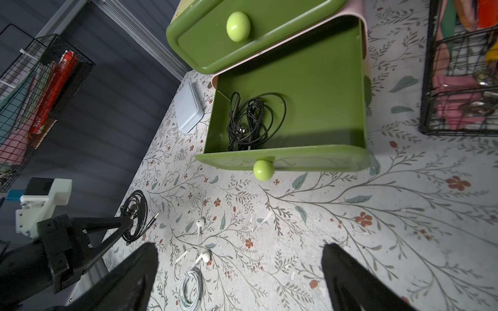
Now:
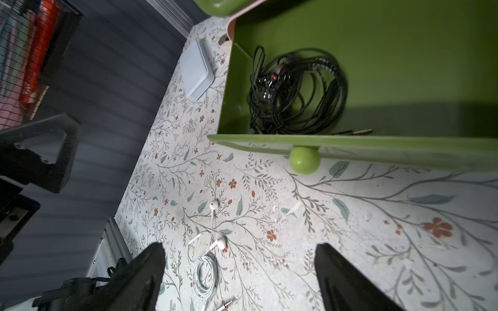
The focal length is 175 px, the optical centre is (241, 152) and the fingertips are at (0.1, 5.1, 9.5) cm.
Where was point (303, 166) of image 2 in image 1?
[262, 174]
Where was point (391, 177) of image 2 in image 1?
[333, 185]
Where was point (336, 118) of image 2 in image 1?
[287, 142]
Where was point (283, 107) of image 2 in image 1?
[252, 136]
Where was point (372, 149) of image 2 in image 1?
[306, 157]
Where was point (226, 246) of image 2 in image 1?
[210, 259]
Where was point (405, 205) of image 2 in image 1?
[343, 206]
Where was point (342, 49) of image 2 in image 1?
[291, 93]
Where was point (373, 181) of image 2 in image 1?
[322, 190]
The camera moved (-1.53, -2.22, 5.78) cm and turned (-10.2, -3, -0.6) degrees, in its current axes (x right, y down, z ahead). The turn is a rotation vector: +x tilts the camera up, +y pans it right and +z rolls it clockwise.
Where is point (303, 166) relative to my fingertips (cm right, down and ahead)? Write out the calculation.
Same point in image 1: (262, 174)
Lens distortion: small
Corrected for the turn = (262, 174) rotated by (10.2, 3, 0.6) degrees = (271, 143)
Parallax in x = 271 − 303 = -32 px
Pixels from centre = 271 − 241 = 30 px
Depth = (focal length × move right − pixels from centre × move ahead) / parallax = (175 × (-1.53) − 30 × 5.78) / (-32) = (-267.75 − 173.4) / (-32) = -441.15 / (-32) = 13.8 cm
Right of the camera = (x − centre x) × depth / focal length = (303 − 241) × 13.8 / 175 = 4.9 cm
Down from the camera = (y − centre y) × depth / focal length = (166 − 152) × 13.8 / 175 = 1.1 cm
Offset = (right, down, depth) − fingertips = (4.9, 1.1, 13.8) − (0.1, 5.1, 9.5) = (4.8, -4.0, 4.3) cm
Between the fingers? no
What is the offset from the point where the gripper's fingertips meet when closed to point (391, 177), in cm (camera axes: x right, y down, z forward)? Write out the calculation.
Same point in image 1: (333, 185)
Lens distortion: small
Corrected for the turn = (333, 185) rotated by (10.2, 3, 0.6) degrees = (343, 155)
Parallax in x = 343 − 391 = -48 px
Pixels from centre = 343 − 241 = 102 px
Depth = (focal length × move right − pixels from centre × move ahead) / parallax = (175 × (-1.53) − 102 × 5.78) / (-48) = (-267.75 − 589.56) / (-48) = -857.31 / (-48) = 17.9 cm
Right of the camera ≈ 15.5 cm
Down from the camera ≈ 2.4 cm
Offset = (right, down, depth) − fingertips = (15.5, 2.4, 17.9) − (0.1, 5.1, 9.5) = (15.4, -2.7, 8.4) cm
Between the fingers? no
